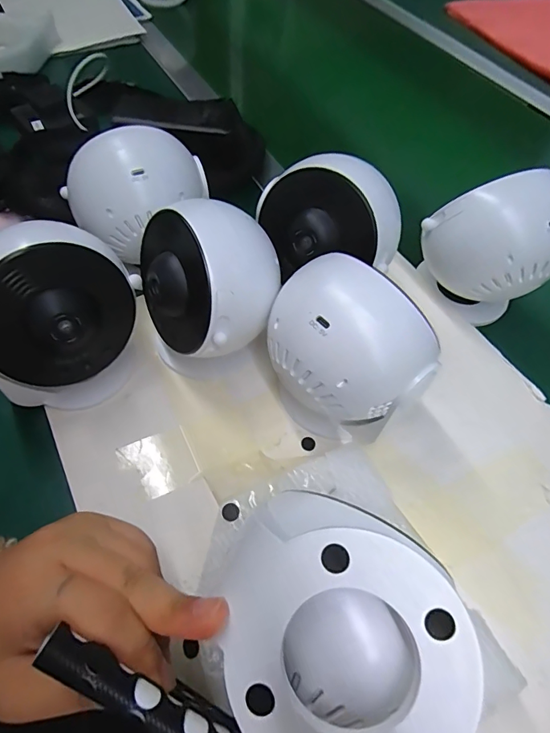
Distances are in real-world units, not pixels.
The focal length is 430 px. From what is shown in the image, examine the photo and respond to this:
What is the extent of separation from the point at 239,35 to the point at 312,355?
1.319 metres

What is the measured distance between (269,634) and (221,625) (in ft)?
0.057

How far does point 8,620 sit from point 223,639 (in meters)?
0.077

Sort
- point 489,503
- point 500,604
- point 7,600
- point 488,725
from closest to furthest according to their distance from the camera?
point 7,600
point 488,725
point 500,604
point 489,503

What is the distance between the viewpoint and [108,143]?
30.8 centimetres

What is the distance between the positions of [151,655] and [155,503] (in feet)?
0.442

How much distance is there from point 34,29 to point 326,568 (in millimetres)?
773

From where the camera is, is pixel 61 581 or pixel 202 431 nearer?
pixel 61 581

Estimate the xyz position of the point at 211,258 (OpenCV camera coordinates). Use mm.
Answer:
(-40, -65, 260)

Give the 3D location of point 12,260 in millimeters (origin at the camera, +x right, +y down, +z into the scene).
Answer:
(-150, -60, 237)

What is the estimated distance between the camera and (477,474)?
323 mm

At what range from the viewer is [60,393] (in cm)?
32.3

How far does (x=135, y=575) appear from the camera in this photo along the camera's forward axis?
0.170 metres

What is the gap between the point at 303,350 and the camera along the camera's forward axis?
251 millimetres

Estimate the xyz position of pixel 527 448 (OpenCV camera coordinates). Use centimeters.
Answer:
(18.4, 6.0, 33.4)

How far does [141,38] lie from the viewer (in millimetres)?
680

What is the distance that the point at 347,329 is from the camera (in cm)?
23.9

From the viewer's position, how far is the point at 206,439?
1.035ft

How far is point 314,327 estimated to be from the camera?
244 mm

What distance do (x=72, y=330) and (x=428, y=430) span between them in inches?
10.24

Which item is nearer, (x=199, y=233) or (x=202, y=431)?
(x=199, y=233)

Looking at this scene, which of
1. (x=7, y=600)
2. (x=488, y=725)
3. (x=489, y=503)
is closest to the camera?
(x=7, y=600)
